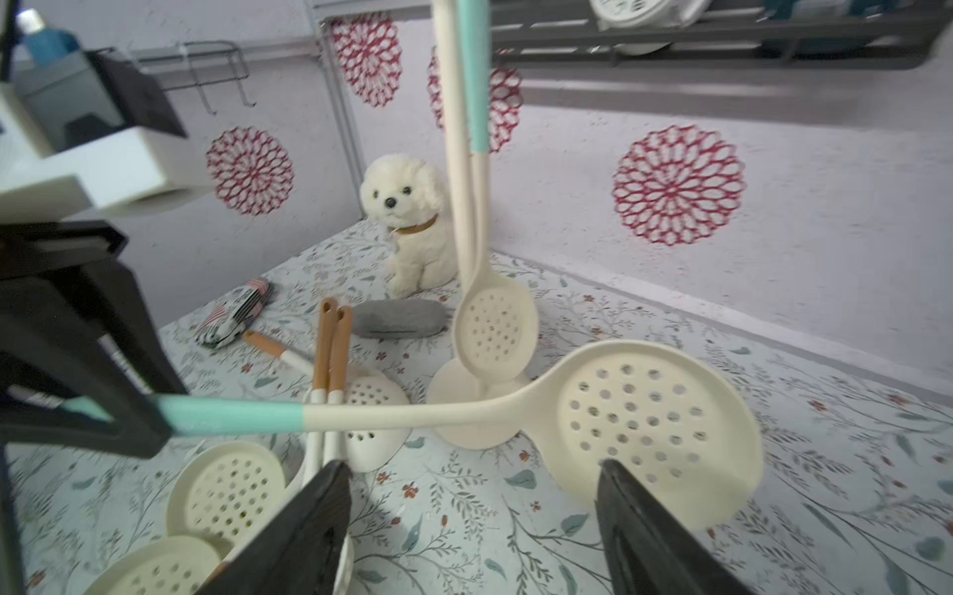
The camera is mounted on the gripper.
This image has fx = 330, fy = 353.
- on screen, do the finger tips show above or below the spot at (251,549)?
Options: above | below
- above
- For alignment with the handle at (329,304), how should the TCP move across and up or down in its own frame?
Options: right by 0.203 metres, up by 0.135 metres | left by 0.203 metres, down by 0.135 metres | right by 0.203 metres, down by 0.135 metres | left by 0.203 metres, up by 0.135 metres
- left by 0.203 metres, down by 0.135 metres
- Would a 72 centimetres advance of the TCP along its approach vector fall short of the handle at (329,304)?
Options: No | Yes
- No
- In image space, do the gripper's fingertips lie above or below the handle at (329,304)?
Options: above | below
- below
